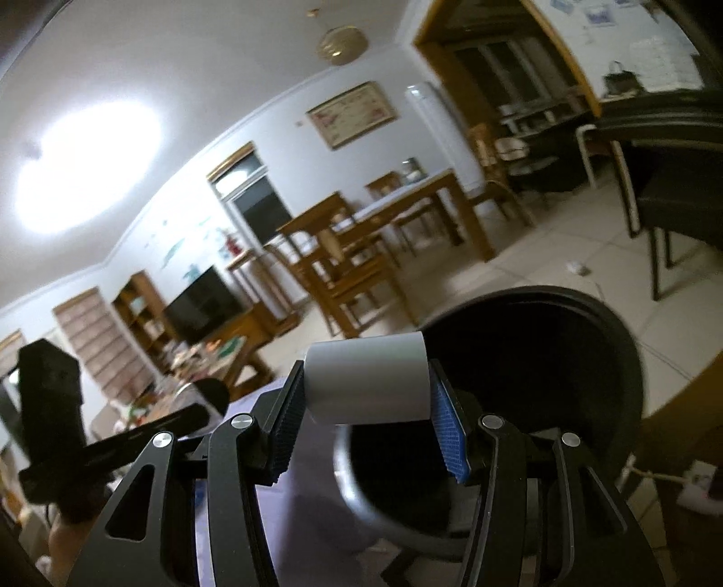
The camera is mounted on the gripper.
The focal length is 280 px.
Ranking the spot at pixel (164, 132) and the spot at pixel (343, 394) by depth, the farther comes out as the spot at pixel (164, 132).
By my estimate, the spot at pixel (231, 220) is 3.45 m from the camera.
The distance separating the spot at pixel (357, 105) and the spot at pixel (391, 225) is roughly 1.79 m.
The spot at pixel (266, 254) has a depth from the camera of 3.61 m.
The spot at pixel (193, 326) lies at a distance from the spot at pixel (266, 254) of about 1.50 m.
